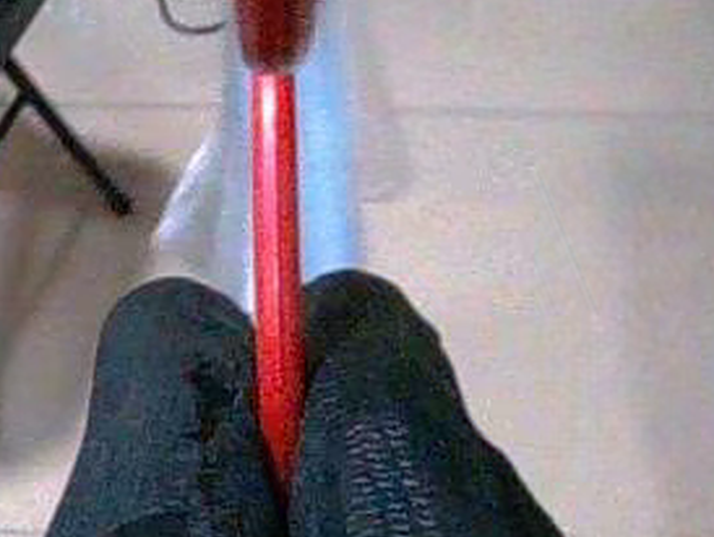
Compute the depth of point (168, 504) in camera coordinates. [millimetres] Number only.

65

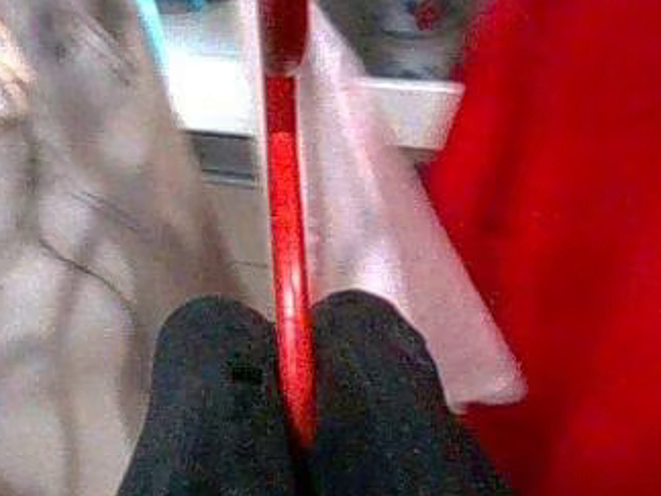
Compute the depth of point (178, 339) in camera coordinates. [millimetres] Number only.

83

